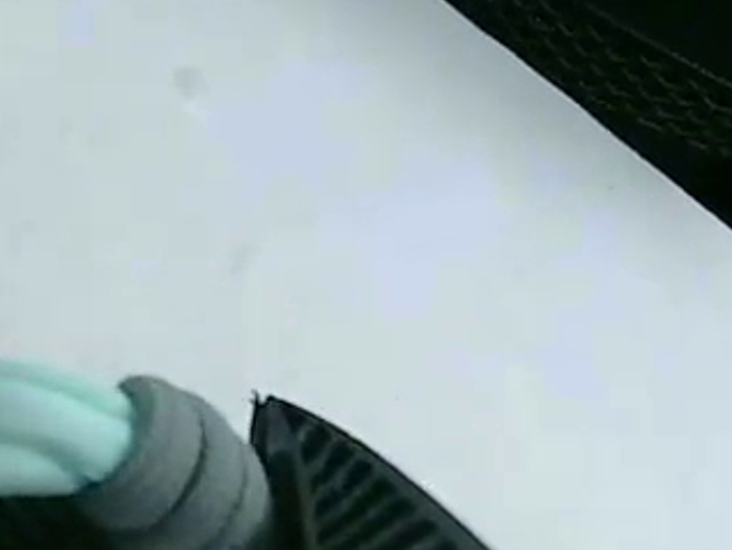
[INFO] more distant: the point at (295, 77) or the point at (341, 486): the point at (295, 77)
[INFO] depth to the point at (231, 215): 0.349 meters
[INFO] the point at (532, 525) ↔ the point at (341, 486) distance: 0.251 meters
